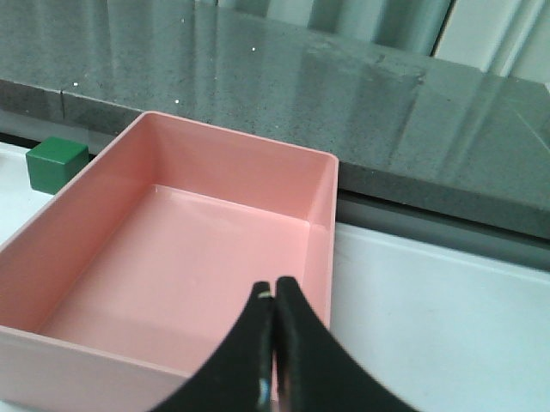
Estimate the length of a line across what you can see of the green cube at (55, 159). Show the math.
Real size ≈ 6.9 cm
Opposite edges: (30, 183), (74, 142)
Size in the image = √((74 - 30)² + (183 - 142)²) = 60 px
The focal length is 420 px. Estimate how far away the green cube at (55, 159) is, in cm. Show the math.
Distance from the camera = focal length · real size / size in the image = 420 · 6.9 / 60 = 48.3 cm
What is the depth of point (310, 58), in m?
0.843
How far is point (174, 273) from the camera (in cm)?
43.7
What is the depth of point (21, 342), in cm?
25.4
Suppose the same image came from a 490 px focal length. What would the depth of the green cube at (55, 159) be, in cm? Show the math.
Distance from the camera = focal length · real size / size in the image = 490 · 6.9 / 60 = 56.4 cm
